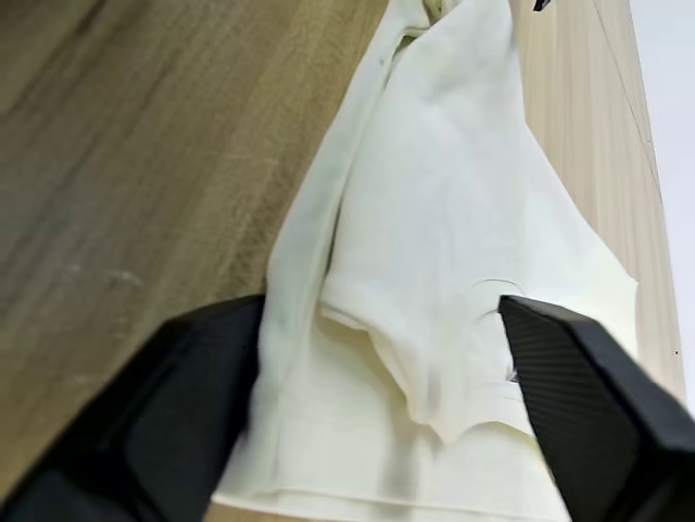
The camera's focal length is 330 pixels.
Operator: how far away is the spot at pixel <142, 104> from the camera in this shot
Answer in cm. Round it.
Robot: Approx. 9 cm.
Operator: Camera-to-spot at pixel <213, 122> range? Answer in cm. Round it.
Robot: Approx. 10 cm.
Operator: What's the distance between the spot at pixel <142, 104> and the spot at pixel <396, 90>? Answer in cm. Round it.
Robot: Approx. 9 cm.
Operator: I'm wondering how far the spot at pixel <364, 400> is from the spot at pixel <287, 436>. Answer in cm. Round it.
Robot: Approx. 3 cm.
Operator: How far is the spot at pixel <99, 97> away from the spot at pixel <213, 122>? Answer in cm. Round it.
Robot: Approx. 3 cm.
